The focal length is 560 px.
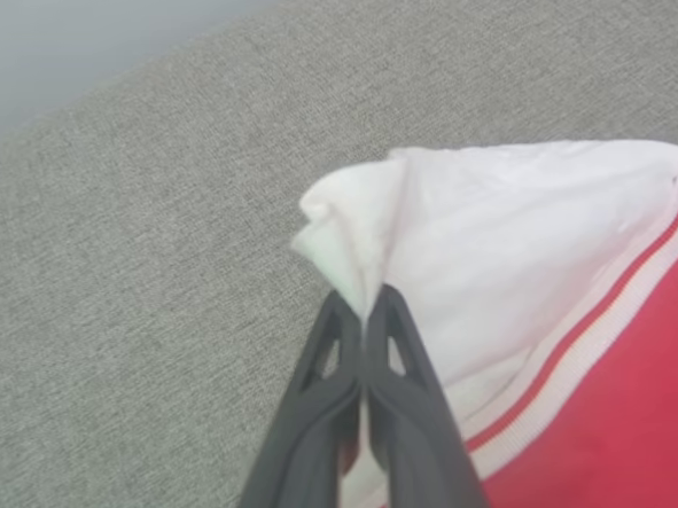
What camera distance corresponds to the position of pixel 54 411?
192 millimetres

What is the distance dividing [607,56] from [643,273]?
0.105 meters

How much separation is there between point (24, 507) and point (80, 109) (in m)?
0.167

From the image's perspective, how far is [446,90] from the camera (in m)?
0.235

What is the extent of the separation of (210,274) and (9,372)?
75 millimetres

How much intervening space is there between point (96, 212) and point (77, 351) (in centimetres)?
5.8

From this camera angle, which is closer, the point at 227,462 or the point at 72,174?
the point at 227,462

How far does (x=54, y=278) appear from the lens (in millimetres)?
217

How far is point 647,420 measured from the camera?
163 millimetres

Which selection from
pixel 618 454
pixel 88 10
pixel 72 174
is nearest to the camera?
pixel 618 454

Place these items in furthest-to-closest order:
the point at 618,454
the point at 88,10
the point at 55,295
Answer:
the point at 88,10 → the point at 55,295 → the point at 618,454

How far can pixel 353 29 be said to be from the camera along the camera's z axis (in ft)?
0.861

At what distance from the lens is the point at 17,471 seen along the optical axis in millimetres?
184

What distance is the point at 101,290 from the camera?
21.1 cm

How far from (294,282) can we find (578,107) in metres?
0.134

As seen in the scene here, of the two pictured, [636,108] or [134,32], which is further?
[134,32]

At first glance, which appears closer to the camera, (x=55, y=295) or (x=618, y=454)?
(x=618, y=454)

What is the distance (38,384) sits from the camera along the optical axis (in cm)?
19.7

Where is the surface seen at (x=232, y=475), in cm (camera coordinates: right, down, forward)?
(-3.2, 6.8, 17.4)

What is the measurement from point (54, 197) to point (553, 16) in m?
0.229

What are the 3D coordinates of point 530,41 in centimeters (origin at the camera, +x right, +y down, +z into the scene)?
(8.5, -9.4, 24.2)

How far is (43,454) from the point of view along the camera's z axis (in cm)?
18.6

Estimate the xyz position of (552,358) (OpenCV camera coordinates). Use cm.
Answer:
(6.8, 3.3, 17.4)
